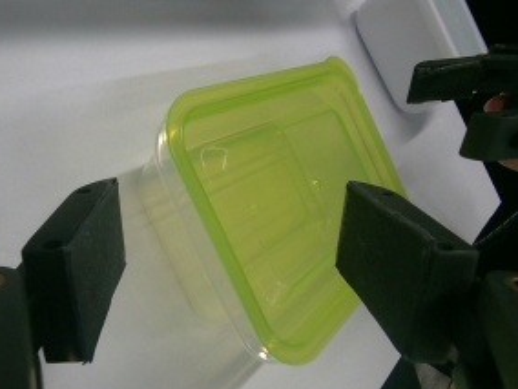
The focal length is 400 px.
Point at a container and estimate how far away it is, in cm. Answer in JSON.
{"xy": [245, 199], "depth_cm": 21.7}
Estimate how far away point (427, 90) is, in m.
0.246
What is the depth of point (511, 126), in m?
0.184
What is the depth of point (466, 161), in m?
0.471
